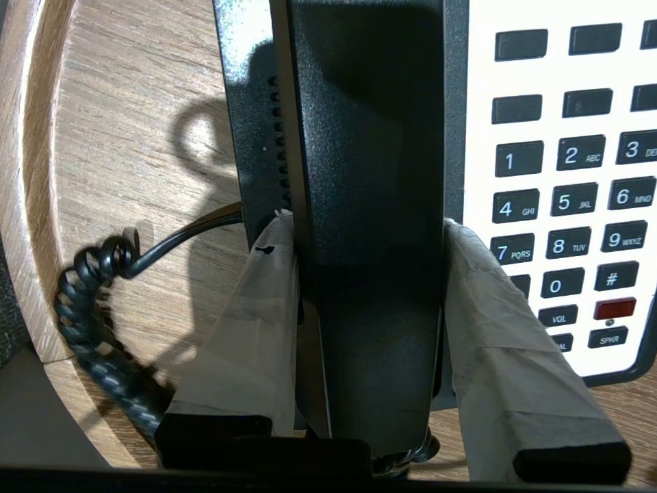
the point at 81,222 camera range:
179 mm
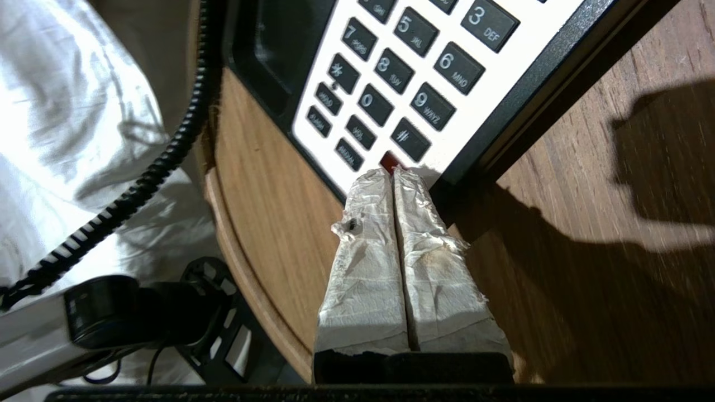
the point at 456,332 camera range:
71 mm
